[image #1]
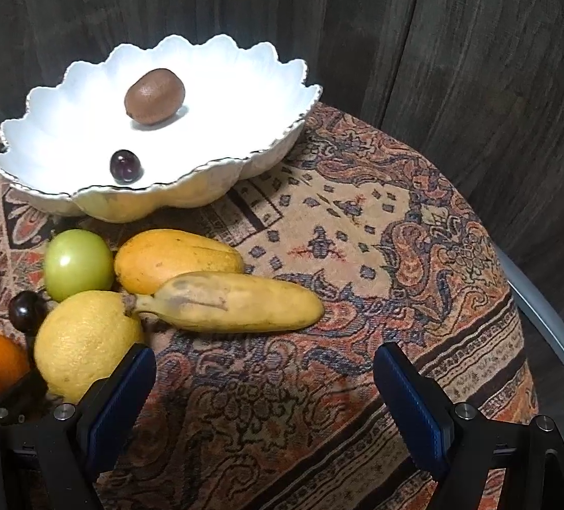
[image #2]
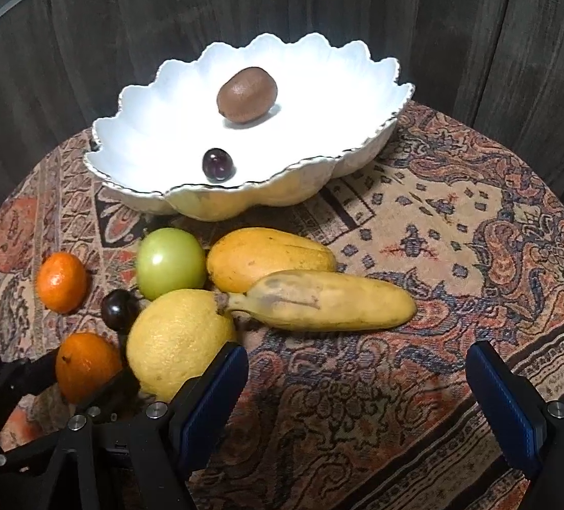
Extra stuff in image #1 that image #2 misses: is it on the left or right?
right
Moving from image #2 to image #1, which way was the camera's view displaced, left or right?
right
